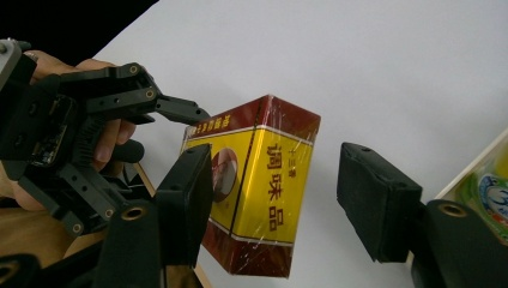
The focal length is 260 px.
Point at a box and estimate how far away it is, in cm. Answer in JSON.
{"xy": [260, 135], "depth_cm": 10.5}
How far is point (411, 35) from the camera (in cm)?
31.1
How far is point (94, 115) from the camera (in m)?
0.175
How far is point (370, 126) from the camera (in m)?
0.284
